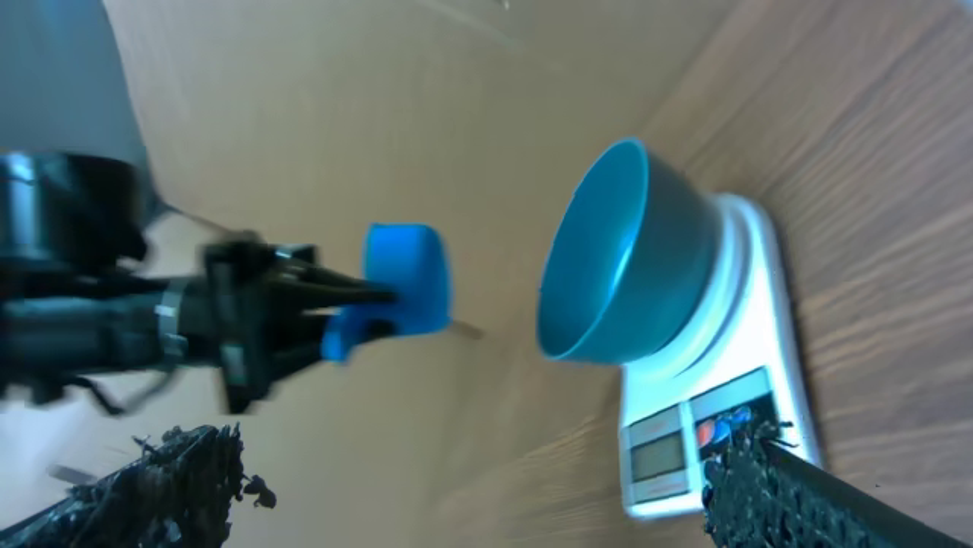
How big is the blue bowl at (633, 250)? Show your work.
Physical size: about 13.5 cm
Opposite edges: (590, 361), (668, 166)
Size in the image = sqrt((668 - 590)^2 + (361 - 166)^2) = 210 px
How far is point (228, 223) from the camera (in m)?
0.999
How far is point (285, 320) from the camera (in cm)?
28.6
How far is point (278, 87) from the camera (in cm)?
71.2
